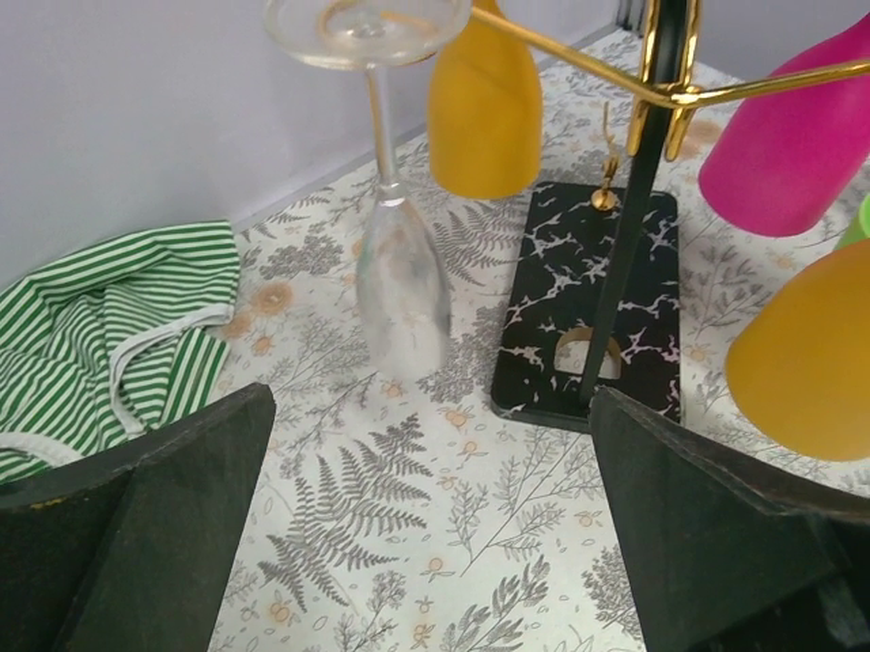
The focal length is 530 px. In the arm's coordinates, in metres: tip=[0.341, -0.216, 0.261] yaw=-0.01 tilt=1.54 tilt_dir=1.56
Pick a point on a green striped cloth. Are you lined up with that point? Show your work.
Green striped cloth: at (110, 356)
Where the gripper would land if lowered vertically: (455, 596)
Offset right in the image ~ -0.287 m
Offset up in the image ~ 0.182 m
Image right, in the arm's axes = (cos(yaw), sin(yaw)) = (cos(-0.01), sin(-0.01)) = (1.000, -0.010)
Image up, in the arm's axes = (-sin(yaw), cos(yaw)) = (0.010, 1.000)
Move = offset right * image right + offset up * image up = -0.287 * (1.000, -0.010) + 0.182 * (0.010, 1.000) = (-0.285, 0.185) m
New position = tip + move = (0.341, -0.216) + (-0.285, 0.185) = (0.056, -0.031) m
Length of the move = sqrt((-0.285)**2 + 0.185**2) = 0.340 m
Lined up (within 0.02 m)? 0.340 >= 0.02, so no
